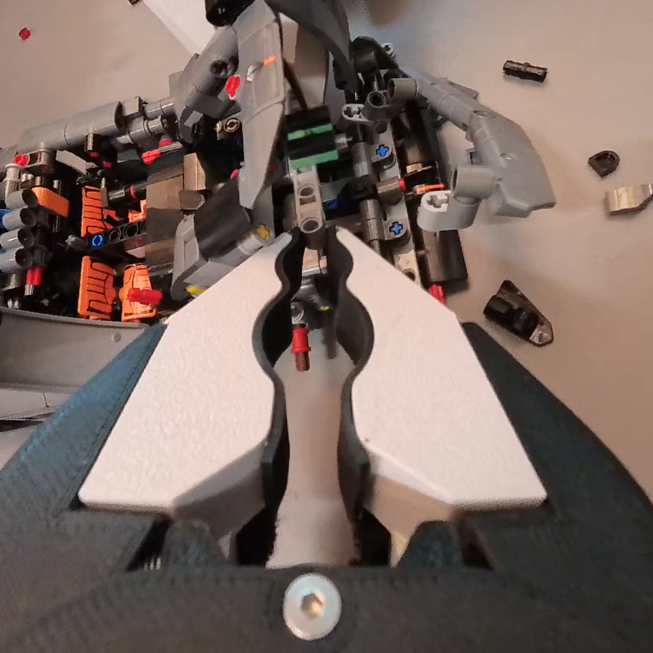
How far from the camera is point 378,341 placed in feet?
0.30

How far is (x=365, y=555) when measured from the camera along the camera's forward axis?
0.16 meters

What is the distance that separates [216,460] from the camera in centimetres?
7.0

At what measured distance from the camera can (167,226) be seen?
160mm

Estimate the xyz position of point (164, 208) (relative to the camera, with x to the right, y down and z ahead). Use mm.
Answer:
(-59, -43, 164)

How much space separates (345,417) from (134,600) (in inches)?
1.46

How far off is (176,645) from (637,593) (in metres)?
0.05

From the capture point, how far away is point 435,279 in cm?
16.0

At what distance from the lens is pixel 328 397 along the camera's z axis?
6.88 inches

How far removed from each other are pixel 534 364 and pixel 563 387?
1.0cm

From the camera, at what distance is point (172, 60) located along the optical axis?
0.834ft

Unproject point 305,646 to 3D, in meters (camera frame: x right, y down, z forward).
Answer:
(-0.002, 0.031, 0.050)

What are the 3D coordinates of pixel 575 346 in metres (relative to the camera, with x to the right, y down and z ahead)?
(0.078, 0.005, 0.151)

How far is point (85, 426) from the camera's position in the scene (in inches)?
2.93

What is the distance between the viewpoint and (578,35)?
175mm
